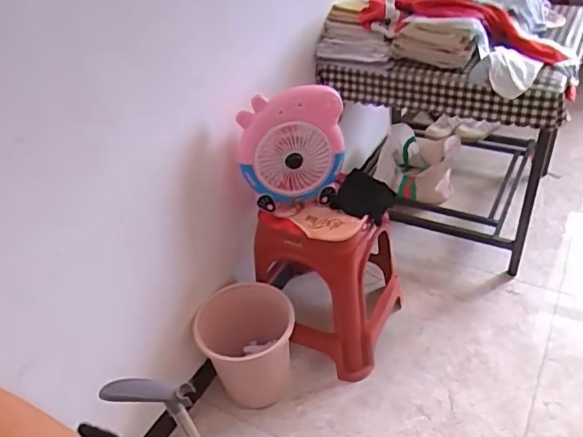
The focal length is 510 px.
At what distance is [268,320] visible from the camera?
137.5cm

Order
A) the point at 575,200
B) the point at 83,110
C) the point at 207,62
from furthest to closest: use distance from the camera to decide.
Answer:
the point at 575,200, the point at 207,62, the point at 83,110

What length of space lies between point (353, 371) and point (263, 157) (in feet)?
2.056

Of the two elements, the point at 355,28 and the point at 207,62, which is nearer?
the point at 207,62

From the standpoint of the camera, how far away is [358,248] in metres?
1.230

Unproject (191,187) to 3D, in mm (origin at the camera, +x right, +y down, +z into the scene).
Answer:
(-241, -75, 1239)

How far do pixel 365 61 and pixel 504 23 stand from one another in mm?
372

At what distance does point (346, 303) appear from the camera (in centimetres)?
133.2

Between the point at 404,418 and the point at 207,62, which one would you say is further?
the point at 404,418

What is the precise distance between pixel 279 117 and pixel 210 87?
166 mm

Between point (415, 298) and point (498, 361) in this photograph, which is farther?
point (415, 298)

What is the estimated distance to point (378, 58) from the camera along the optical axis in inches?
52.30

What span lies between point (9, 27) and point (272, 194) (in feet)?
2.240

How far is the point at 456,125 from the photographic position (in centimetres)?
190.4

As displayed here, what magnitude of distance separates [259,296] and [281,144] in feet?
1.333

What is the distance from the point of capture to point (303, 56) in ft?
4.290

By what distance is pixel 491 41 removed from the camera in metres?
1.297

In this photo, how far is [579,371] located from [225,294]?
3.143 feet

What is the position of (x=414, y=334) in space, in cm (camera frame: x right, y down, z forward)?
(35.4, 33.3, 146.3)

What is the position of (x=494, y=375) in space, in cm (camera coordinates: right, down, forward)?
(54.2, 41.9, 135.4)

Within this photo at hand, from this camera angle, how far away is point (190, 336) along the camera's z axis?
1308 mm

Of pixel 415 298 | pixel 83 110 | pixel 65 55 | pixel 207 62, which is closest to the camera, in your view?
pixel 65 55

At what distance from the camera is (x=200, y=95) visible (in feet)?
3.473
